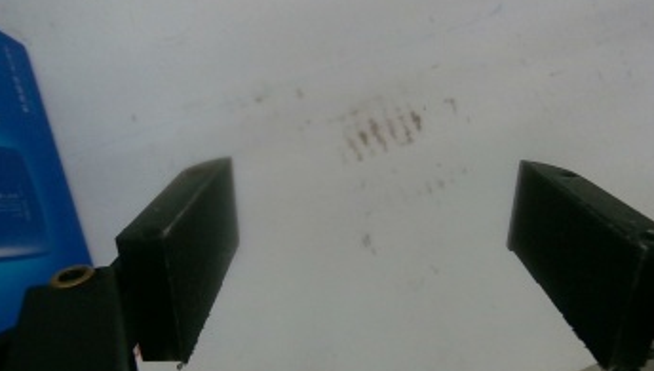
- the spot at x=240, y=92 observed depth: 31.5 centimeters
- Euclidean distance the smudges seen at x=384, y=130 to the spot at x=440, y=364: 18.8 centimeters
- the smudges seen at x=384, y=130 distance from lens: 32.5 centimeters
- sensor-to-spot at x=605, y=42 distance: 34.5 centimeters
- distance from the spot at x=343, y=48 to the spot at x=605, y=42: 22.8 centimeters
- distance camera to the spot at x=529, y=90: 33.7 centimeters
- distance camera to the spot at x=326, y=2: 32.3 centimeters
